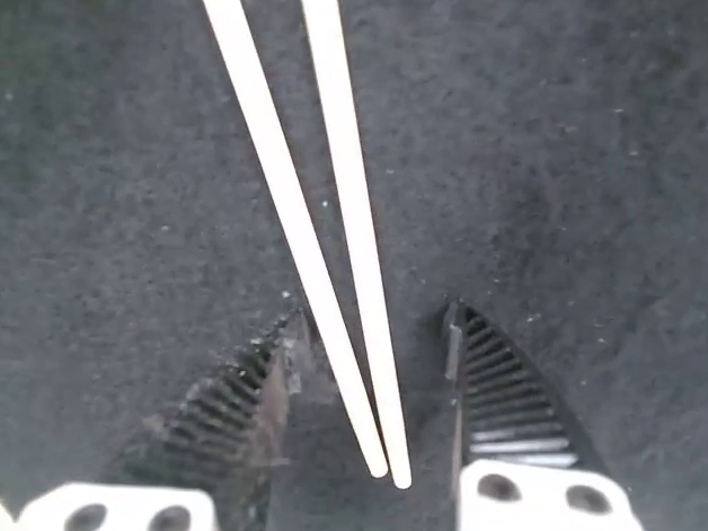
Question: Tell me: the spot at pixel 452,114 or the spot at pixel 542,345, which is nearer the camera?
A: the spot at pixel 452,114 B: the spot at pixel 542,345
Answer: A

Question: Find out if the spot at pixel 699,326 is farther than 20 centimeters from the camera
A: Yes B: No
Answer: B

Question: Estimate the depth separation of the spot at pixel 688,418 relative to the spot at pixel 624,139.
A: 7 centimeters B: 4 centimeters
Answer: B

